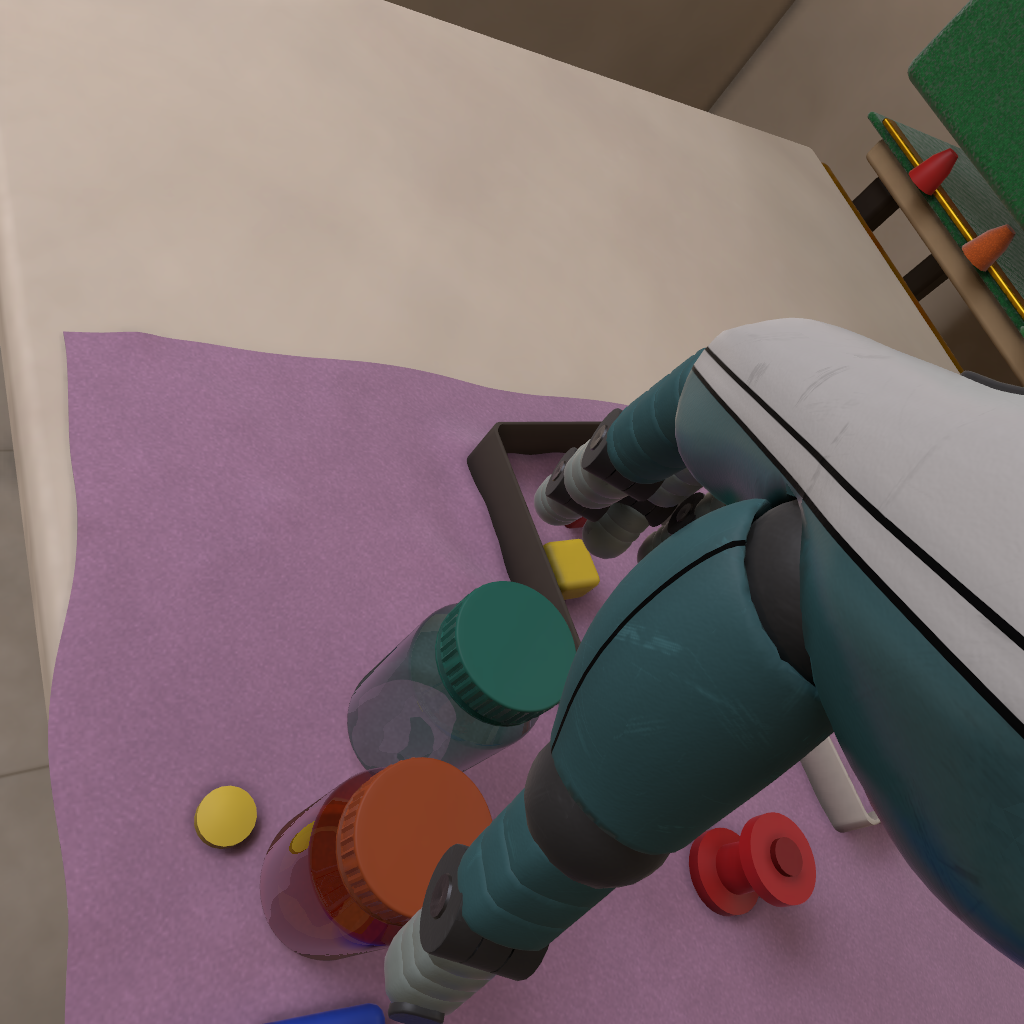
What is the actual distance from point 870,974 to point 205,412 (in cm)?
53.2

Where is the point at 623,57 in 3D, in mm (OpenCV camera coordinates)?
(278, -1132, 1989)

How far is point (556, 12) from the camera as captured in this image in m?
1.817

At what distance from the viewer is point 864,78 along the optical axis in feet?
6.169

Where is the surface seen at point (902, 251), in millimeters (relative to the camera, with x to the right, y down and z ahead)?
(897, -598, 1834)

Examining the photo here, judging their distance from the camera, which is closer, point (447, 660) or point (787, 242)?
point (447, 660)

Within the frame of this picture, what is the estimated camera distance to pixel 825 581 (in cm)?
7.5

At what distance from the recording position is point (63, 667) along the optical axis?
359 millimetres

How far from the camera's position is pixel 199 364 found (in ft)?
1.560

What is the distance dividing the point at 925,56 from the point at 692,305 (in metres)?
0.662

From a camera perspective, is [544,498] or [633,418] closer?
[633,418]

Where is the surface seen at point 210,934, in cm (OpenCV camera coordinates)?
(-12.7, 17.8, 33.6)

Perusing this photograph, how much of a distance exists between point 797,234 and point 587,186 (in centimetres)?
36.1

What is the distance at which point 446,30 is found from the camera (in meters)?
0.834

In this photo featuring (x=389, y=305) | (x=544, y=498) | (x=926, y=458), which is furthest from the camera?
(x=389, y=305)

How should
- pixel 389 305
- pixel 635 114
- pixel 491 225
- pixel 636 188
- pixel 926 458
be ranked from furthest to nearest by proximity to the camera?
1. pixel 635 114
2. pixel 636 188
3. pixel 491 225
4. pixel 389 305
5. pixel 926 458

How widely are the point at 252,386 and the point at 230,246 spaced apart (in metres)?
0.117

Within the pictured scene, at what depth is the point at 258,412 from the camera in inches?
18.89

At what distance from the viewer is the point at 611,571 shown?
0.556 m

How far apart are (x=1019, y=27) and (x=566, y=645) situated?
1140 mm

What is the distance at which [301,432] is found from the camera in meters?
0.489

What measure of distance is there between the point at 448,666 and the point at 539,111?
715 millimetres

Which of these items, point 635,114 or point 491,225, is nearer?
point 491,225
